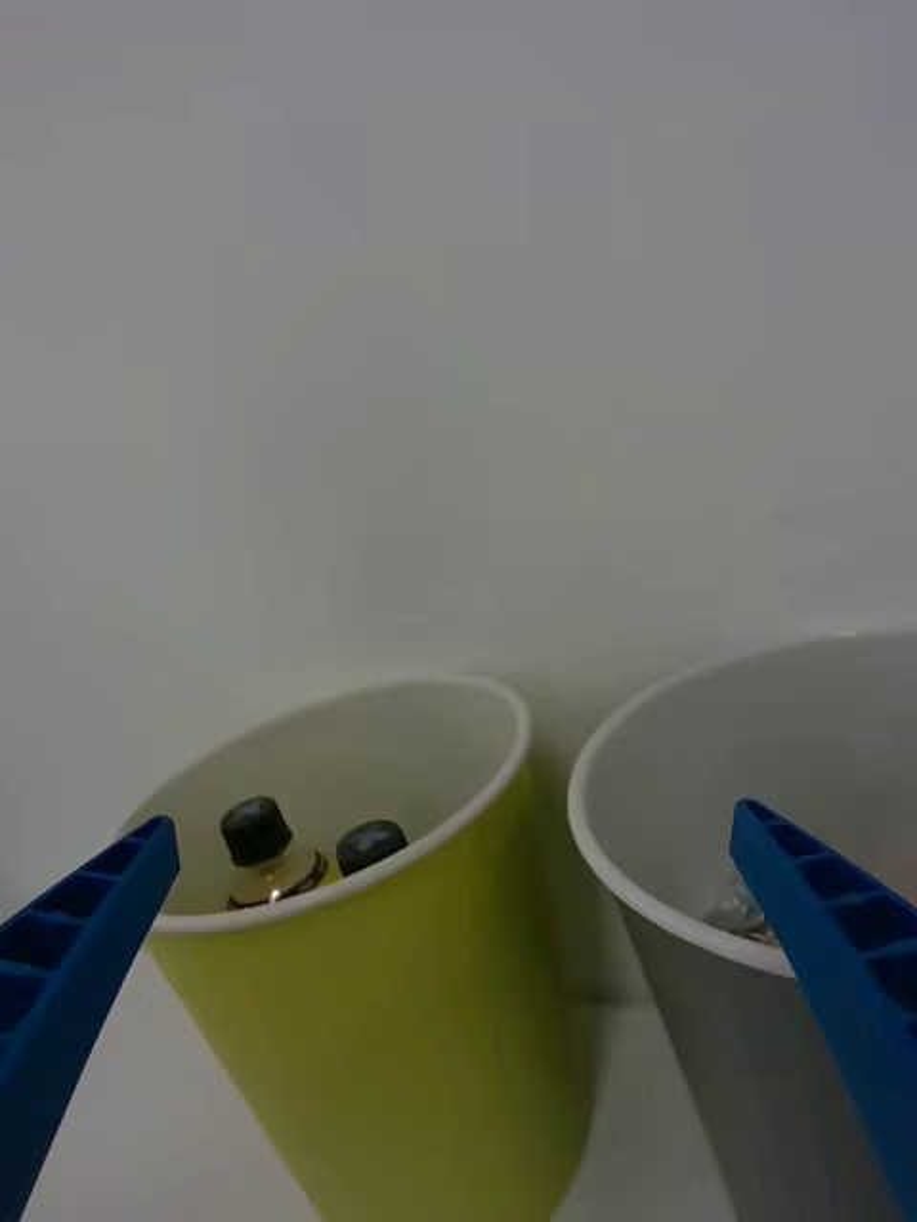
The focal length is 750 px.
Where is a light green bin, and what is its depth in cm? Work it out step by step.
Location: (425, 1028)
Edges: (179, 996), (552, 940)
Apparent size = sqrt((552 - 179)**2 + (996 - 940)**2) = 377 px
True size ~ 16.0 cm
Distance = focal length * true size / apparent size = 750 * 16.0 / 377 = 31.8 cm
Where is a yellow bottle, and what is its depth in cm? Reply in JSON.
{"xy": [266, 860], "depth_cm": 34.0}
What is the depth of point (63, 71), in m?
0.352
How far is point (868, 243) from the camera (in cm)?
26.5
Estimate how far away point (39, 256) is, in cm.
39.7
